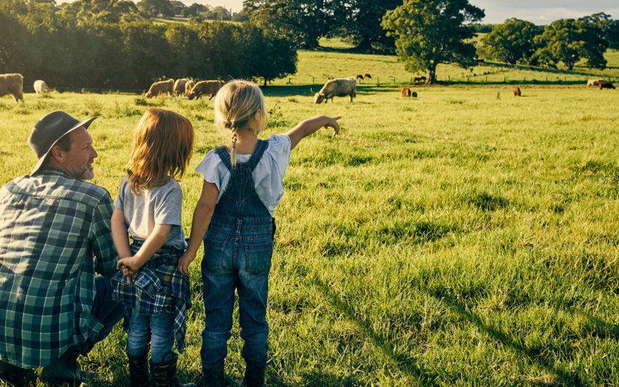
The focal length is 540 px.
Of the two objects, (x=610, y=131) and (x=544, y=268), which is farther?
(x=610, y=131)

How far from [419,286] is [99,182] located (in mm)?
5068

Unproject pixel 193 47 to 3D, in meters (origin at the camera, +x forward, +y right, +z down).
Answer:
(57.06, -12.61, -15.85)

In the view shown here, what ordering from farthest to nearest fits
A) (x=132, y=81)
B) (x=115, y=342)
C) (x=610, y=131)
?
(x=132, y=81) > (x=610, y=131) > (x=115, y=342)

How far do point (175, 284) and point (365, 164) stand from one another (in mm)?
7103

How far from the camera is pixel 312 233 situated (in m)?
5.77

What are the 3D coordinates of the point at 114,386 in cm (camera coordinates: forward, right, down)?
(308, -113, 111)

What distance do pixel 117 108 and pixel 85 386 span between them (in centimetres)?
1605

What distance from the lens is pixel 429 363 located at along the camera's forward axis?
3.47m

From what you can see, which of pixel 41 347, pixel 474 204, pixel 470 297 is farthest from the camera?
pixel 474 204

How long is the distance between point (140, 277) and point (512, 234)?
4.38 meters

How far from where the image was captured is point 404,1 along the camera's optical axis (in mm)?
61121

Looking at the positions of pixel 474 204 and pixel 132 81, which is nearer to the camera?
pixel 474 204

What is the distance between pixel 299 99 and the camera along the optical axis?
111 ft

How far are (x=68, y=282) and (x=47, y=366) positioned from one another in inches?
18.5

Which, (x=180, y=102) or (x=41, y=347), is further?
(x=180, y=102)

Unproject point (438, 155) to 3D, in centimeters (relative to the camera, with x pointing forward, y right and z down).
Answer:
(1066, 252, -75)

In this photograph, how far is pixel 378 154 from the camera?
34.6 feet

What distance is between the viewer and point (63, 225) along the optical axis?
2.87 metres

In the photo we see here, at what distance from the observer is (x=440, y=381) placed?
10.9 ft

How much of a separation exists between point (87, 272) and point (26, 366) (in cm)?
58

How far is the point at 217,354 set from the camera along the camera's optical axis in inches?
122

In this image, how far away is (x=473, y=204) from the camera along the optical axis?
23.3 ft
